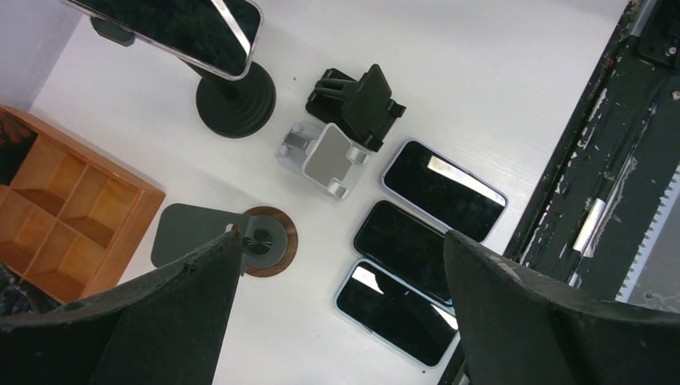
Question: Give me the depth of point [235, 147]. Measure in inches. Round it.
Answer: Somewhere near 19 inches.

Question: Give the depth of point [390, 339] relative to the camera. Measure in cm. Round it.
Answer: Around 43 centimeters.

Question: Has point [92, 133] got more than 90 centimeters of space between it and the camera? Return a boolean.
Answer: False

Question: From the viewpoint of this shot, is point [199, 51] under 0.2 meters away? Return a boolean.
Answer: False

